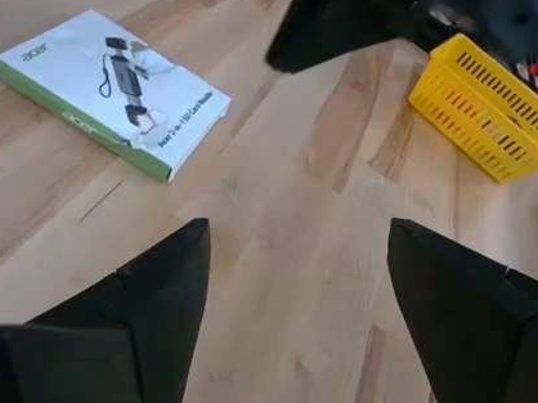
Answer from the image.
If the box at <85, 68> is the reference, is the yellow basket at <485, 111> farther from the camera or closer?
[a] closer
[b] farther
[b]
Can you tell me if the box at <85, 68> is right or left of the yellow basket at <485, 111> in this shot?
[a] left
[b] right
[a]
